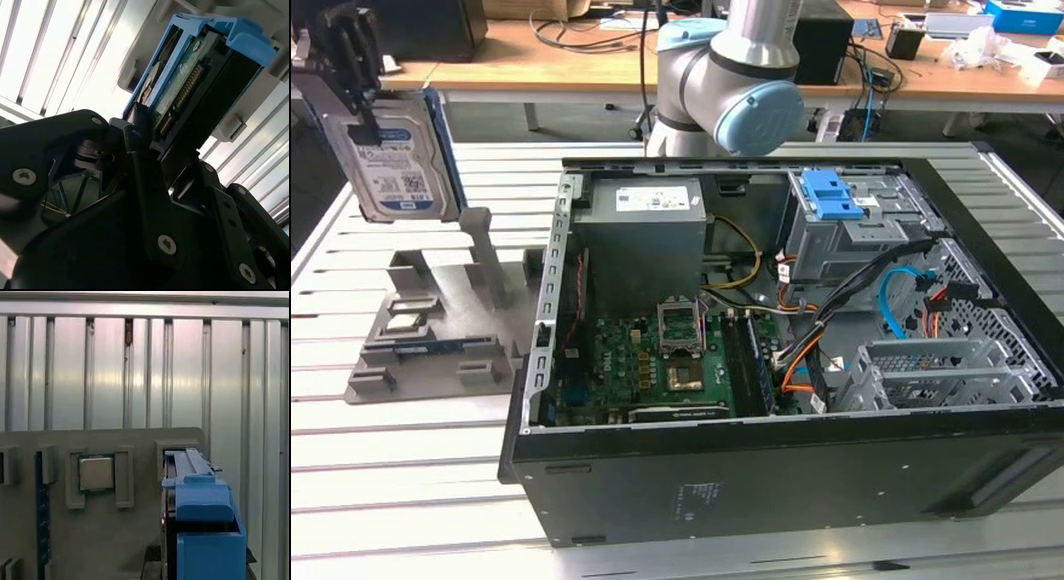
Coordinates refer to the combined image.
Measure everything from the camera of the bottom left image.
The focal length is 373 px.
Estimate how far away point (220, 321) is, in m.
0.381
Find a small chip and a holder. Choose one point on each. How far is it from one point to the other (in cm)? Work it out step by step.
Small chip: at (96, 473), depth ≈ 35.6 cm
Holder: at (98, 565), depth ≈ 36.4 cm
Difference in the image plane ≈ 9.2 cm
Depth difference = 36.4 - 35.6 = 0.8 cm
Total distance = √(difference in the image plane² + depth difference²) = √(9.2² + 0.8²) = 9.2 cm
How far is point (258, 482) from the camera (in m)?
0.377
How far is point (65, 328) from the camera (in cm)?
37.7
